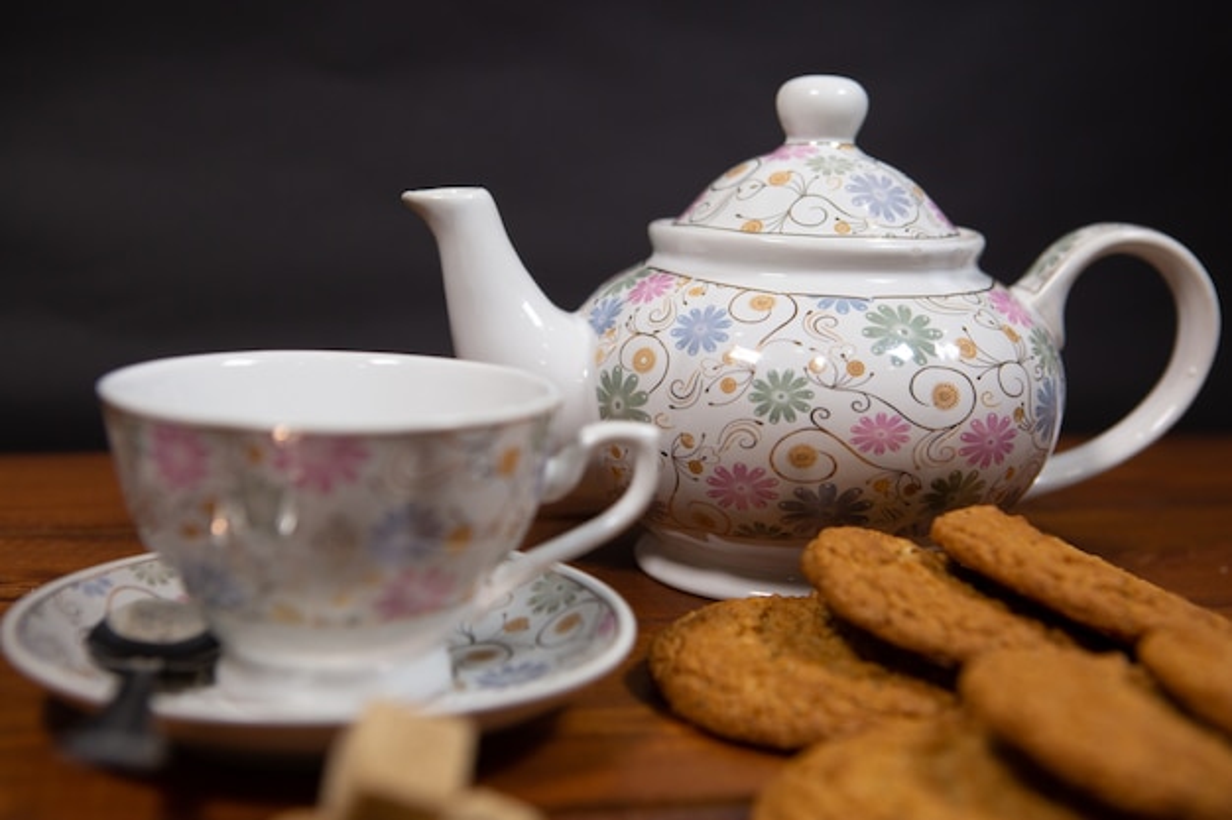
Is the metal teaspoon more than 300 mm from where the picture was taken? Yes.
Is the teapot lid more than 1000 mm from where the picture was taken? No.
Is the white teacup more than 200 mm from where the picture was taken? Yes.
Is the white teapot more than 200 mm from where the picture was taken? Yes.
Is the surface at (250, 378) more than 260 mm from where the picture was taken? Yes.
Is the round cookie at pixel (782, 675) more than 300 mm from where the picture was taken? Yes.
